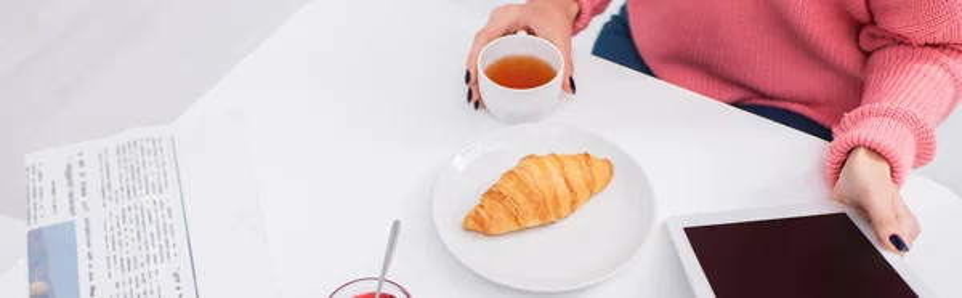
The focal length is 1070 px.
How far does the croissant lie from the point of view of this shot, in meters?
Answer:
0.97 meters
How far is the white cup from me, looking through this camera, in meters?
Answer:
1.05 meters
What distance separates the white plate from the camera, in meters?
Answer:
0.98 meters
